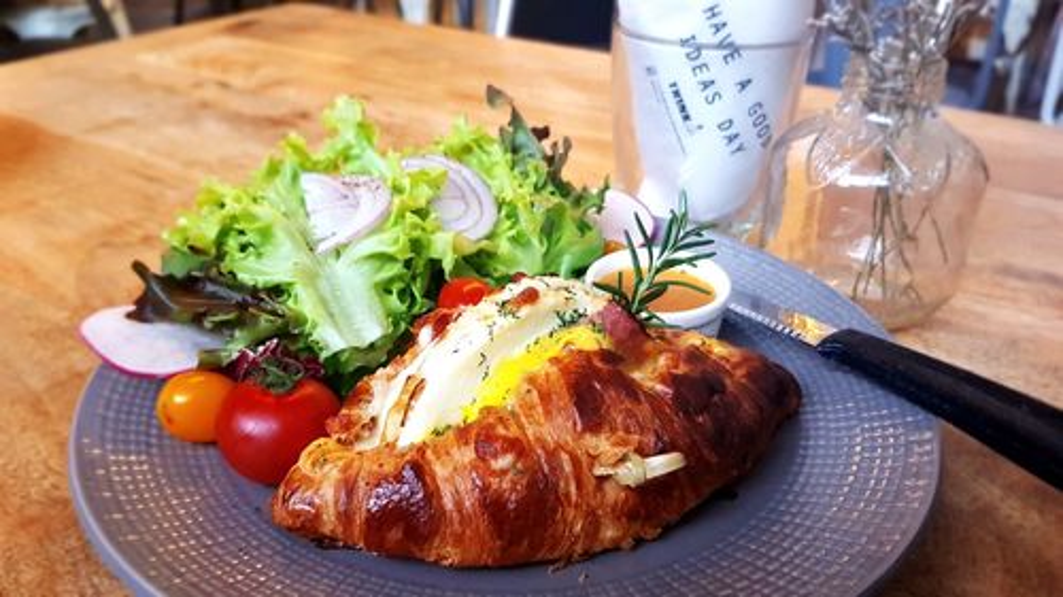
The camera depth at the glass vase is 24.0 inches.
The camera depth at the white dipping bowl is 22.8 inches.
The camera depth at the radish slice near (x=145, y=343) is 21.9 inches.
